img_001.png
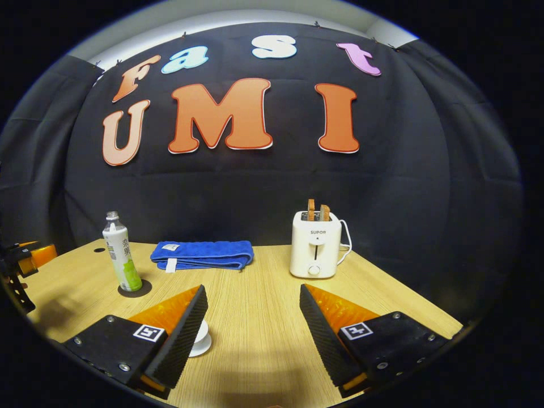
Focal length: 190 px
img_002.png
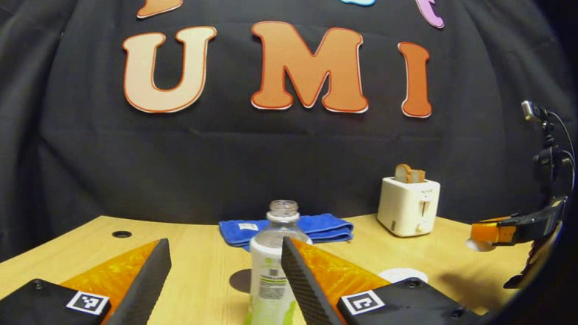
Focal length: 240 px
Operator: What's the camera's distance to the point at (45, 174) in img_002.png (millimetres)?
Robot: 470
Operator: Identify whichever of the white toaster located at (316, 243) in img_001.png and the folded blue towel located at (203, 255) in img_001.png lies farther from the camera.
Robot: folded blue towel
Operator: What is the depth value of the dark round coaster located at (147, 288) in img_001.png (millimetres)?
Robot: 320
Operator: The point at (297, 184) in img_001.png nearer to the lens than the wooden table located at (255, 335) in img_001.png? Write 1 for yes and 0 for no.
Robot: 0
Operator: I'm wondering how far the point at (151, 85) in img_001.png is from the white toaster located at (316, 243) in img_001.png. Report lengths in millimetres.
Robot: 924
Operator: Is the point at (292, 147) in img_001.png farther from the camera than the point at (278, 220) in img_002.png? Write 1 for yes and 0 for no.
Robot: 1
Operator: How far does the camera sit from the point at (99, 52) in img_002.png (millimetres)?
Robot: 513
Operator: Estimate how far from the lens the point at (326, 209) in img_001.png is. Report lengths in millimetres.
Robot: 472
